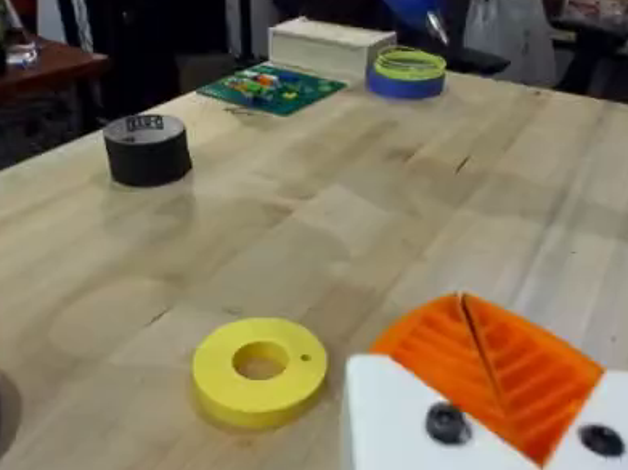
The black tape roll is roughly 80 mm across.
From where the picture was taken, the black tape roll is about 594 mm away.
